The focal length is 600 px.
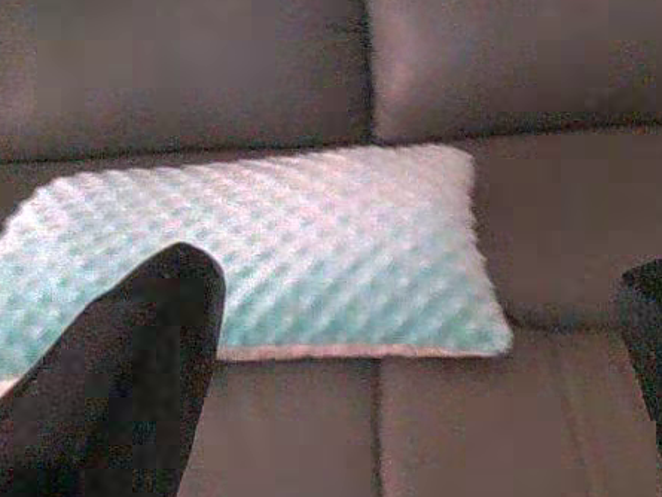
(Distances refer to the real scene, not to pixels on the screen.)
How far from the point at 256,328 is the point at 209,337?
35.2 centimetres

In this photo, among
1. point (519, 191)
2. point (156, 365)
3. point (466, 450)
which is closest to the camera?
point (156, 365)

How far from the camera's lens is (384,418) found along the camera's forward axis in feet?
1.413

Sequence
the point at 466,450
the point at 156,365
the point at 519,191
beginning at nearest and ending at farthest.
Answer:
the point at 156,365
the point at 466,450
the point at 519,191

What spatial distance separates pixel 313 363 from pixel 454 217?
15.8 centimetres

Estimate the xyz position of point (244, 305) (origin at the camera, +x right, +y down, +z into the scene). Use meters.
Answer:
(-0.062, 0.042, 0.443)

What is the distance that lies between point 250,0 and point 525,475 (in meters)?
0.594

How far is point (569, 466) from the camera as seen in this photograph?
0.383 metres

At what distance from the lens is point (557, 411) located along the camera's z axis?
0.410 m

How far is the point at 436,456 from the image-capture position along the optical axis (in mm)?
405

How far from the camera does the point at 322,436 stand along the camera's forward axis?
1.411 ft

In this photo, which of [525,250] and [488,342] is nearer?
[488,342]

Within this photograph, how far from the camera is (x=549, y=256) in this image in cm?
53.9

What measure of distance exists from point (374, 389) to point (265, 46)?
0.457 metres

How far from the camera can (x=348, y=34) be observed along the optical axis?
72.9 centimetres

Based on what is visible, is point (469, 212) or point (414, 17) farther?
point (414, 17)

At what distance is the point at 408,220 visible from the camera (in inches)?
17.87

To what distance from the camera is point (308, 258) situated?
17.51 inches

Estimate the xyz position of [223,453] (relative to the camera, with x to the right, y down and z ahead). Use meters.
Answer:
(-0.076, 0.145, 0.431)

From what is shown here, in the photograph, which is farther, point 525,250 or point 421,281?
point 525,250

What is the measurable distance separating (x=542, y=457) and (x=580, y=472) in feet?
0.083

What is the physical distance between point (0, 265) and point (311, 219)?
24.9cm

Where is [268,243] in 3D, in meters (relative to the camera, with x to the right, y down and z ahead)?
(-0.047, -0.004, 0.459)
